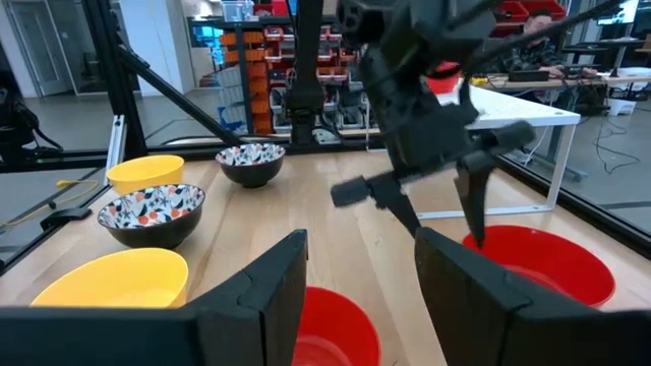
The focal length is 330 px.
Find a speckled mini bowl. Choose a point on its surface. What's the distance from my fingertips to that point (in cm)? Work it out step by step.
Where the fingertips would meet: pixel (359, 242), depth ≈ 10.9 cm
Speckled mini bowl: pixel (159, 209), depth ≈ 44.4 cm
Ahead = object depth - fingertip depth = 44.4 - 10.9 = 33.5 cm
Right of the fingertips ≈ -23.7 cm
Down from the fingertips ≈ 1.4 cm
Total distance = √(ahead² + right² + down²) = √(33.5² + (-23.7)² + 1.4²) = 41.1 cm
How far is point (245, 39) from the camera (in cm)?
248.6
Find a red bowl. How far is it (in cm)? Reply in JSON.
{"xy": [534, 253], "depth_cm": 33.5}
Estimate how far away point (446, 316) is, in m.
0.084
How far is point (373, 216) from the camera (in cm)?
47.4
